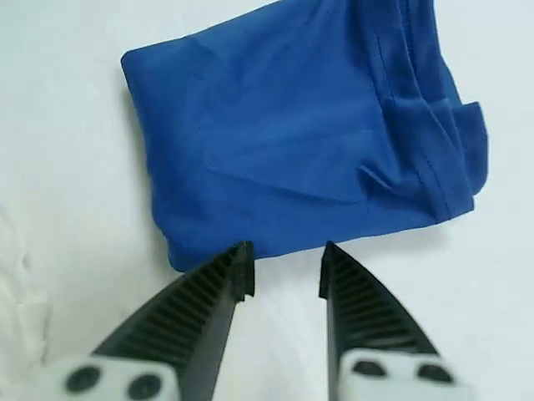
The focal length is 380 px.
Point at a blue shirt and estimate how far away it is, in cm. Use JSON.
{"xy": [291, 126], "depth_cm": 18.0}
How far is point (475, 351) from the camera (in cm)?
17.8
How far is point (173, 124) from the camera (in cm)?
17.7
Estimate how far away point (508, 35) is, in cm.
21.7
